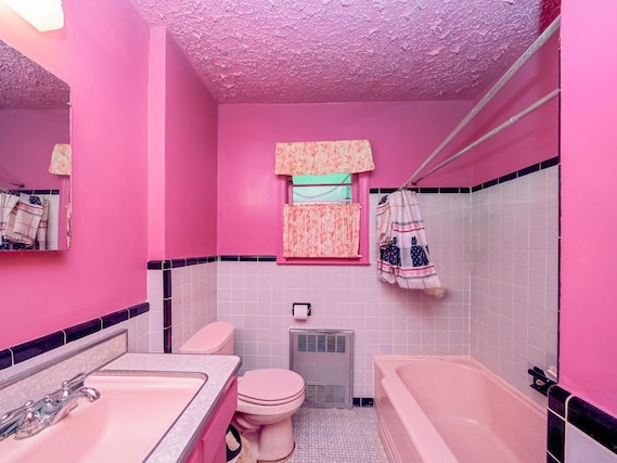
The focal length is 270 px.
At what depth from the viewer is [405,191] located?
1884 millimetres

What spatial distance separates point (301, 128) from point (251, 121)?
0.42m

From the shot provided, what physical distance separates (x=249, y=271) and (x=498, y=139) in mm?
2041

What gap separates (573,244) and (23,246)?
1411mm

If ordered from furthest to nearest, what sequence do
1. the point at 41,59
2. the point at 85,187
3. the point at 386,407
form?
1. the point at 386,407
2. the point at 85,187
3. the point at 41,59

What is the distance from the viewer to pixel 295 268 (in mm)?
2198

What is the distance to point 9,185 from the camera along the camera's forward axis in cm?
75

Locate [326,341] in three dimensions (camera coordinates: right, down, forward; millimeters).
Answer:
(144, 870, 2156)

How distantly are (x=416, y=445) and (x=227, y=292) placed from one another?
5.19ft

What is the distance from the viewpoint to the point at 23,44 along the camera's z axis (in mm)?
803

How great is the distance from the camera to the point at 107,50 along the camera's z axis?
1127mm

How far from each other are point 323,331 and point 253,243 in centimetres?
90

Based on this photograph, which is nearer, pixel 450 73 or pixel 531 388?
pixel 531 388

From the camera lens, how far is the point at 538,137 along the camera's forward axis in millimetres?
1511

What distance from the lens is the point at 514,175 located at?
1.68m

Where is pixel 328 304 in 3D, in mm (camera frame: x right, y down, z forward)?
(154, 583, 2178)

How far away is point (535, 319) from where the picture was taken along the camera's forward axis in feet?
4.93

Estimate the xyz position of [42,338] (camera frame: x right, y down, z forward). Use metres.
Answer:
(-0.83, 0.34, 0.84)

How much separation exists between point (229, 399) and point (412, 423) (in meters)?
0.89

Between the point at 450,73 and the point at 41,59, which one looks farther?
the point at 450,73

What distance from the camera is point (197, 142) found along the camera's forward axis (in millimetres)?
1826

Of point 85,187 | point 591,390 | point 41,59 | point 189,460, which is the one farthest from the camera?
point 85,187

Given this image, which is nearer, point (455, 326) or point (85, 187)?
point (85, 187)
